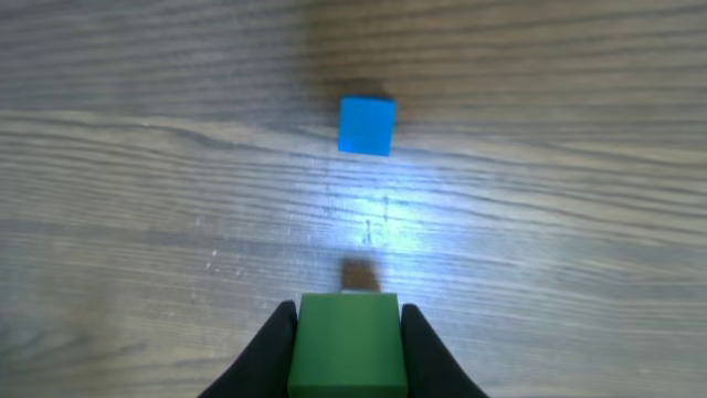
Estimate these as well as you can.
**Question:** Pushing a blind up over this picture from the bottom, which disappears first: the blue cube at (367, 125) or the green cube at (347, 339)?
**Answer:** the green cube

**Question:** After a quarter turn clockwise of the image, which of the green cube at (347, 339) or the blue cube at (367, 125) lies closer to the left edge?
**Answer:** the green cube

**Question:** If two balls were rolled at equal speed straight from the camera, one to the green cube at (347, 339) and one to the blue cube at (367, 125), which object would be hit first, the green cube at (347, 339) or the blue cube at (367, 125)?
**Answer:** the green cube

